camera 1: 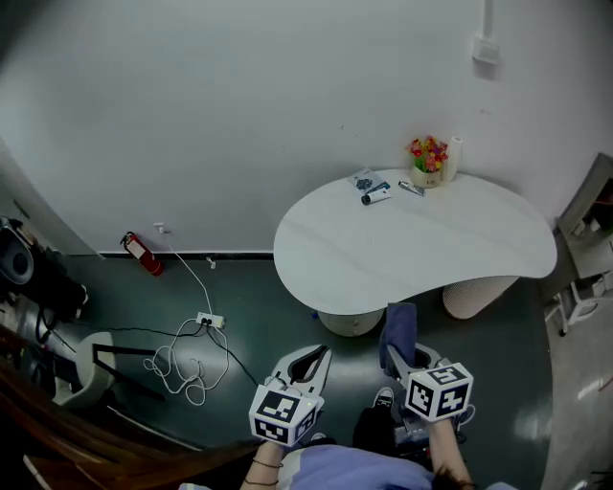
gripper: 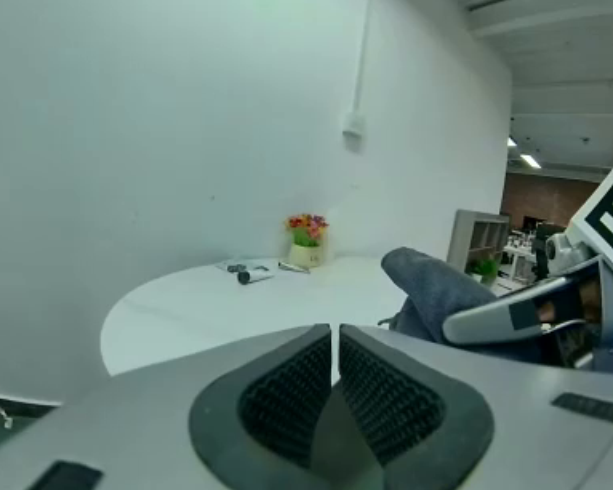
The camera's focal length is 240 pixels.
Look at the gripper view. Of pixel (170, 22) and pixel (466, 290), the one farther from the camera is pixel (170, 22).
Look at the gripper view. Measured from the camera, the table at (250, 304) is 24.0 in away.
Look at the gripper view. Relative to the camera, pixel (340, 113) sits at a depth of 35.2 in.
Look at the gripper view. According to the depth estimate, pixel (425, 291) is 7.9 in from the camera.
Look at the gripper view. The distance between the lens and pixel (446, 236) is 59.6 in.
